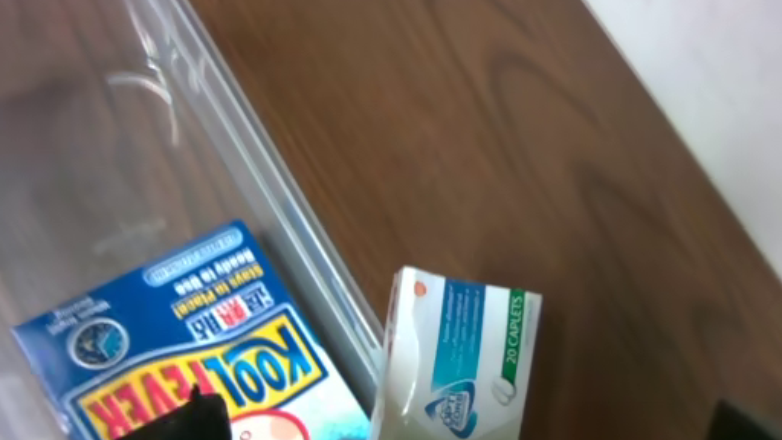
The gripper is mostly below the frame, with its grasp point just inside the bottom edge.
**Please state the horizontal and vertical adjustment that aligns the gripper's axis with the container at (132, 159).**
I'd say 18.0cm left and 0.9cm up.

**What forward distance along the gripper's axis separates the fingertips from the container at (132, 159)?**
18.7cm.

